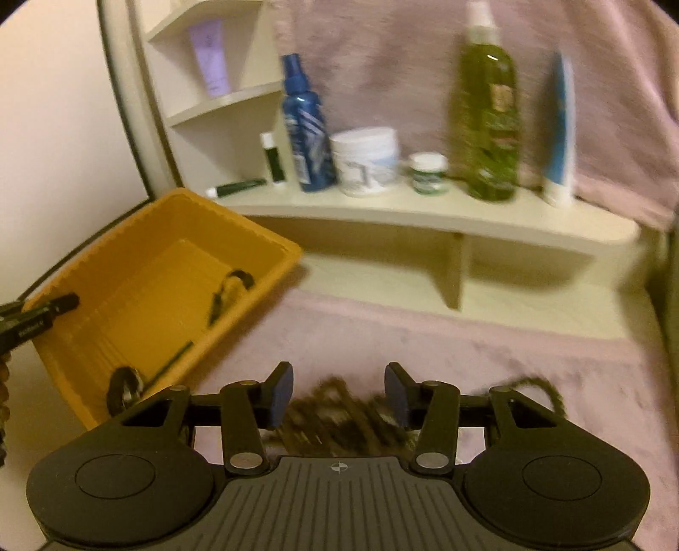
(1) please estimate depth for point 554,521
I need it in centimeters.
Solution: 3.3 centimeters
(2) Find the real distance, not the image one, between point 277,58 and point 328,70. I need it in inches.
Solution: 3.3 inches
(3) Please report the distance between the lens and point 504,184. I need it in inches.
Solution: 9.0 inches
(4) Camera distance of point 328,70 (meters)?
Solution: 0.272 meters
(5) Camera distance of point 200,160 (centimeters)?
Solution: 37.7 centimeters
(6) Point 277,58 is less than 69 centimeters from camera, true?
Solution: Yep
